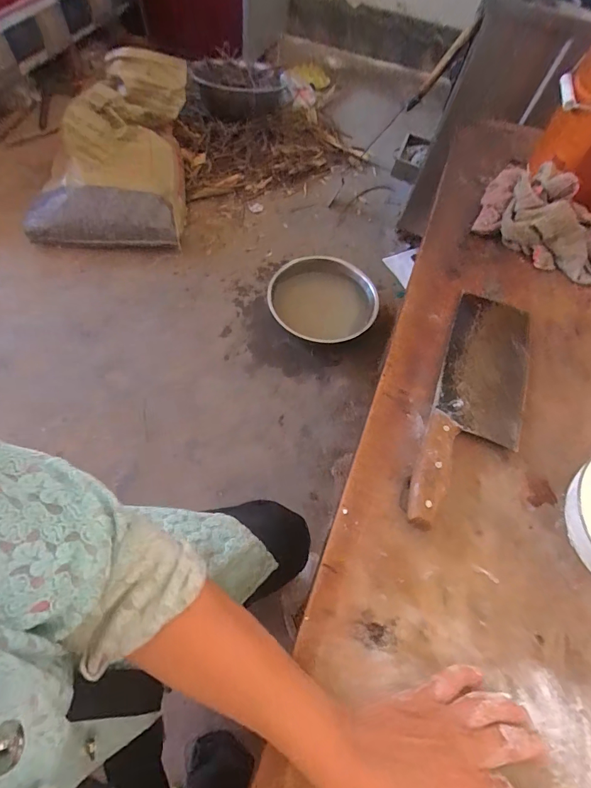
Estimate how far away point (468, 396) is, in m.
0.44
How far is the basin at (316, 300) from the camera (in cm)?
120.4
